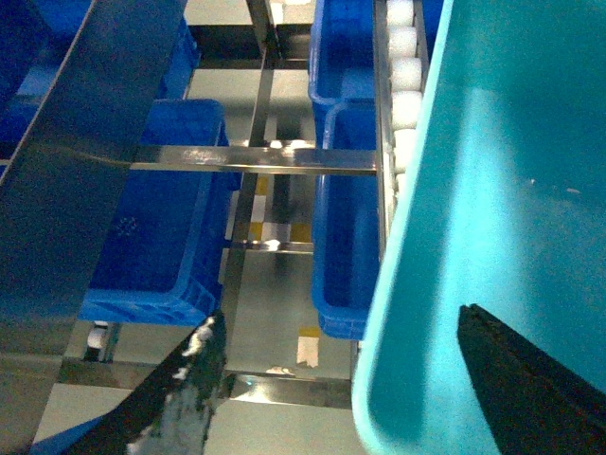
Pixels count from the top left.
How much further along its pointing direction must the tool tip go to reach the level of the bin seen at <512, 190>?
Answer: 13.5 centimetres forward.
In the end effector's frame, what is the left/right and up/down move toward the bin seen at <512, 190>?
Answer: You'd move 11.3 centimetres right and 2.3 centimetres down.
